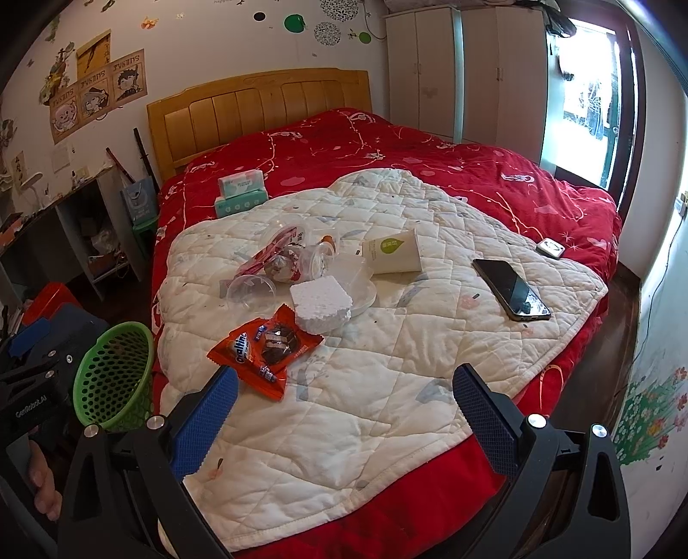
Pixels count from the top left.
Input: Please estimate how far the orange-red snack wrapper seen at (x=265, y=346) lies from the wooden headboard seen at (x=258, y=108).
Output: 192 cm
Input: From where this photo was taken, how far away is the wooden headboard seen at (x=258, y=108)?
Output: 149 cm
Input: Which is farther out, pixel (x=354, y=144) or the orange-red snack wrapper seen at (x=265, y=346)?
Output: Pixel (x=354, y=144)
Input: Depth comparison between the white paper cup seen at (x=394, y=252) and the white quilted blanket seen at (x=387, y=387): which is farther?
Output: The white paper cup
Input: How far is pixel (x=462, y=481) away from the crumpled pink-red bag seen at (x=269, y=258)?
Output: 35 cm
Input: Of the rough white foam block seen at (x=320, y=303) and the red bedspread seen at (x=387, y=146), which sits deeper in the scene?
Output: The red bedspread
